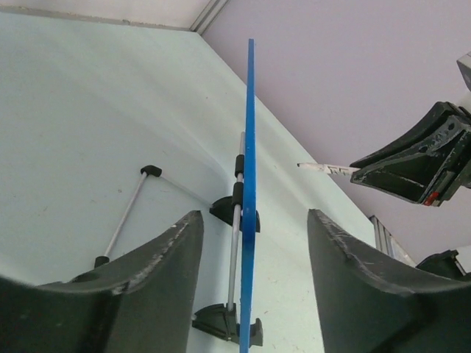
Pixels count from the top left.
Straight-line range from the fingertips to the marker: 245 millimeters.
